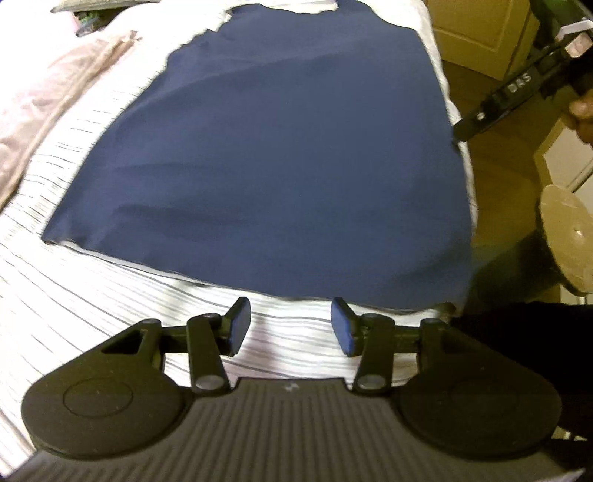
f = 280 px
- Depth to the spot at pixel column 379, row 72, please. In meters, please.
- About 0.253m.
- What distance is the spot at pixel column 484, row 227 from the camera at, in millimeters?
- Approximately 863mm.
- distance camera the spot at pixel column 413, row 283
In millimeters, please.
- Its depth is about 178mm.
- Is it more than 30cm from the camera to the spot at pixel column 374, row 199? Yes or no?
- no
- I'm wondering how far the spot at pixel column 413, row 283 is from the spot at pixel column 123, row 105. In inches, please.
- approx 15.2in
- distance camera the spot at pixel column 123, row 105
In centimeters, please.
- The depth is 27.4cm.
